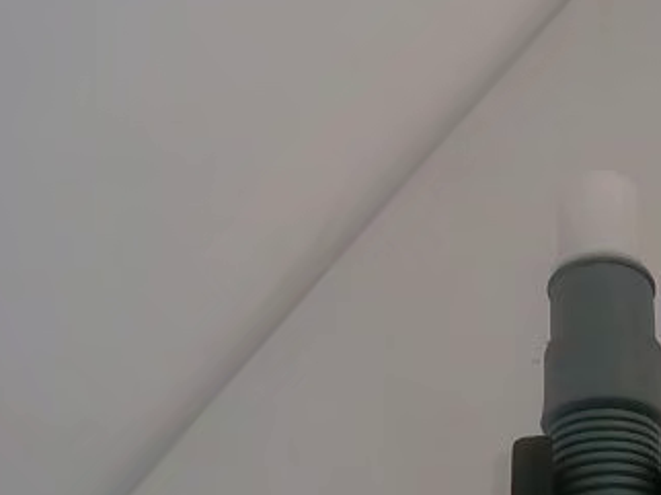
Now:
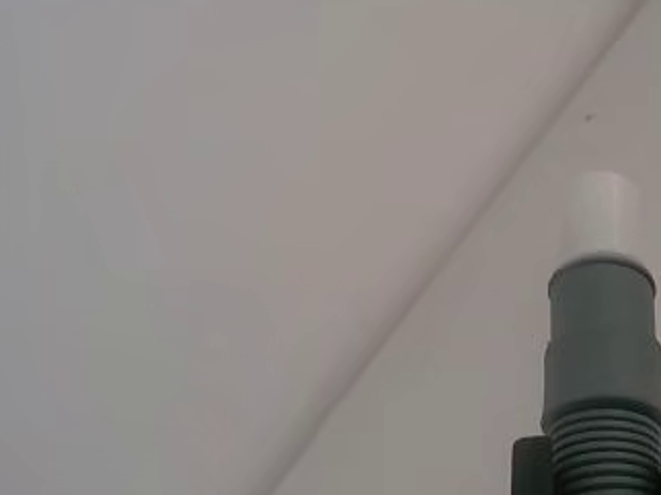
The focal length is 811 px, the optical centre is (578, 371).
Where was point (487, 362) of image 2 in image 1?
[537, 283]
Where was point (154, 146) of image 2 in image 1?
out of view
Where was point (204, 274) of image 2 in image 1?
[231, 151]
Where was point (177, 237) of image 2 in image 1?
[202, 107]
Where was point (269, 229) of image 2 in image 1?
[307, 105]
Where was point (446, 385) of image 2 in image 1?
[489, 303]
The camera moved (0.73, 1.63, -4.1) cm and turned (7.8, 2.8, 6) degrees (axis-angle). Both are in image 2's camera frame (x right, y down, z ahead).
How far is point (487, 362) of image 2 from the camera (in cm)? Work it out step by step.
In image 1: (537, 283)
Lens distortion: small
With the camera's turn undone = (537, 283) rotated by (-7.8, -2.8, -6) degrees = (494, 400)
Parallax in y = 400 - 362 = 38 px
Pixels from centre = 400 - 371 = 29 px
Depth = (focal length × move down - pixels from centre × move ahead) / parallax = (811 × 1.63 - 29 × (-4.1)) / 38 = (1321.93 - (-118.9)) / 38 = 1440.83 / 38 = 37.9 cm
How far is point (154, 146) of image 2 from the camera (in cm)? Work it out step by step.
In image 1: out of view, so can't triangulate
Depth ≈ 35.8 cm
